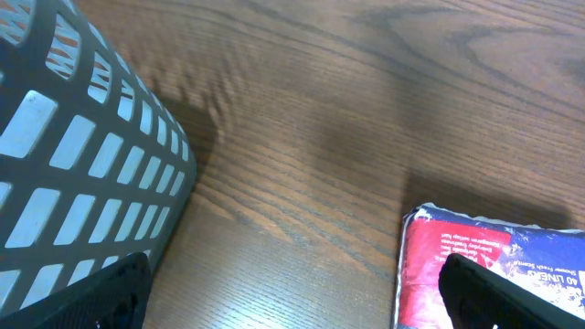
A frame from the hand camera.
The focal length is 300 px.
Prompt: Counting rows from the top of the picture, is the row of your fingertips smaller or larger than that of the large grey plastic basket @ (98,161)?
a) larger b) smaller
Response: a) larger

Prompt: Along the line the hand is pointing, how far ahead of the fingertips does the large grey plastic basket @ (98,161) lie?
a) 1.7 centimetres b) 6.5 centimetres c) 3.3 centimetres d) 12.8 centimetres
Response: b) 6.5 centimetres

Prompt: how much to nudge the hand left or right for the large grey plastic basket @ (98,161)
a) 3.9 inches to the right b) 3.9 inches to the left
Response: b) 3.9 inches to the left

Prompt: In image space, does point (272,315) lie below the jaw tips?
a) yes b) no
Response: a) yes

